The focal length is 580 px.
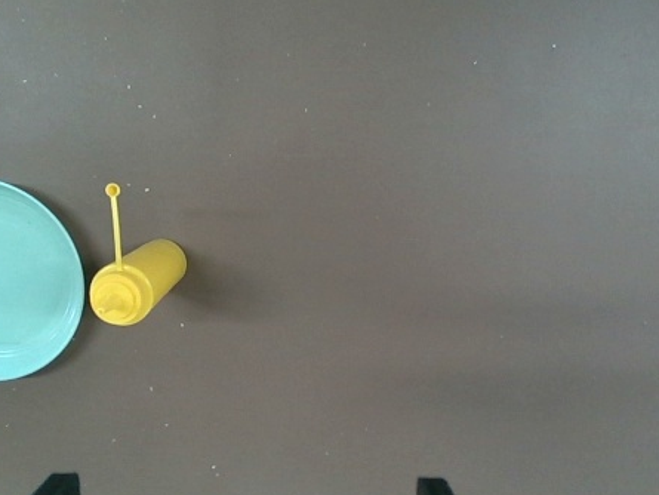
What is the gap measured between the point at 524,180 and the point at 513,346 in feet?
0.541

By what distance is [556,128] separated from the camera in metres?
0.558

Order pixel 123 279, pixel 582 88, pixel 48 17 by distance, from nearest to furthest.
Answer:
pixel 123 279
pixel 48 17
pixel 582 88

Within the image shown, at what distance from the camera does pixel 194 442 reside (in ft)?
1.907

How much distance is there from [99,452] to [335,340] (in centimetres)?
27.7

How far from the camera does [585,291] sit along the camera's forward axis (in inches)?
22.91

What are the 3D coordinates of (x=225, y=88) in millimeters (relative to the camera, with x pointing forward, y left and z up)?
(534, 96, 147)

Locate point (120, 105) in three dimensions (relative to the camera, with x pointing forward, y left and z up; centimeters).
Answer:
(53.0, 19.5, 13.2)

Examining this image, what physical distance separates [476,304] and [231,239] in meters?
0.250

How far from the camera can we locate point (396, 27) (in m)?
0.536

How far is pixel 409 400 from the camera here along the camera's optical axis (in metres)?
0.587

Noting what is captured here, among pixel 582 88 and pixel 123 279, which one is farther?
pixel 582 88

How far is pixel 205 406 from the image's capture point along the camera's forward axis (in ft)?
1.891

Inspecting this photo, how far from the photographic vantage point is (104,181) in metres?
0.539

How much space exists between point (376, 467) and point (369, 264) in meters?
0.218

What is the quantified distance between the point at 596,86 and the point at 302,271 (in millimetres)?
323

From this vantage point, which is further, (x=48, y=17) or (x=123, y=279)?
(x=48, y=17)

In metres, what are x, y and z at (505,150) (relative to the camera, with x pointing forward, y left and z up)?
(0.558, -0.165, 0.091)

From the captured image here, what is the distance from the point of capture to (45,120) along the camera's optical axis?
1.731ft

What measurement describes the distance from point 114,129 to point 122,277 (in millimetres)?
191

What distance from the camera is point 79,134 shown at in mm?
531

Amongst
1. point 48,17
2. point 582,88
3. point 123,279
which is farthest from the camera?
point 582,88

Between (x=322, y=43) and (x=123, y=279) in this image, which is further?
(x=322, y=43)
